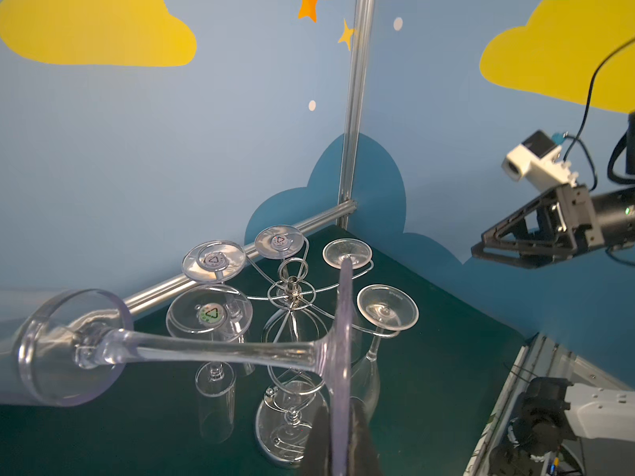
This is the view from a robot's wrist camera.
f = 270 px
Input: How far is the point at (376,70) from where the picture was taken?
[1] 121.8cm
[2] 185.3cm
[3] 80.0cm
Output: 3
Input: Depth of the point at (337,27) from the viewer?
[1] 49.7cm
[2] 73.4cm
[3] 108.3cm
[4] 33.7cm
Output: 2
Input: Find the distance between the point at (65,172) and the camera.
[1] 28.3cm
[2] 82.6cm
[3] 48.3cm
Output: 3
Input: distance from the point at (376,70) to the point at (114,73)?
[1] 62.1cm
[2] 30.2cm
[3] 14.7cm
Output: 1
Input: How far does the point at (108,212) lie from the point of view of this shot?
[1] 33.7cm
[2] 12.9cm
[3] 54.6cm
[4] 20.9cm
Output: 3
Input: What is the depth value of the point at (362,108)?
[1] 183.7cm
[2] 87.2cm
[3] 814.8cm
[4] 386.8cm
Output: 2
Input: what depth is the point at (172,194) at
[1] 40.2cm
[2] 144.1cm
[3] 61.5cm
[4] 94.2cm
Output: 3
Input: So how far away from us is the point at (114,73) in this picture?
[1] 87.9cm
[2] 26.2cm
[3] 14.3cm
[4] 48.0cm
Output: 4
